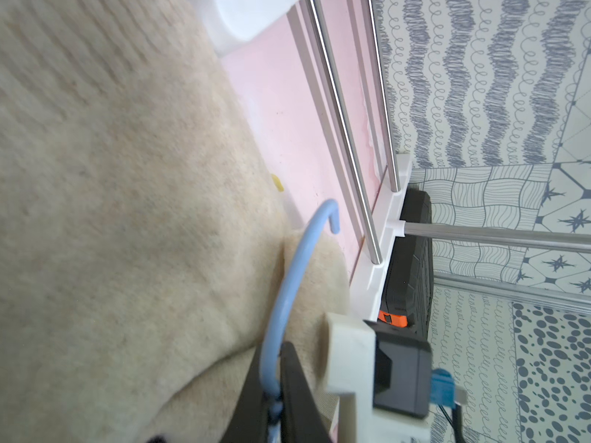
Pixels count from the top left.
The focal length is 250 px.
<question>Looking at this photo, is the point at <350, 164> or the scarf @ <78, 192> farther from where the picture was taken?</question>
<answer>the point at <350, 164></answer>
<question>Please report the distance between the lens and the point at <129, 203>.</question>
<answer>8.7 cm</answer>
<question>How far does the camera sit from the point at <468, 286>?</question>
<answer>76.5 cm</answer>
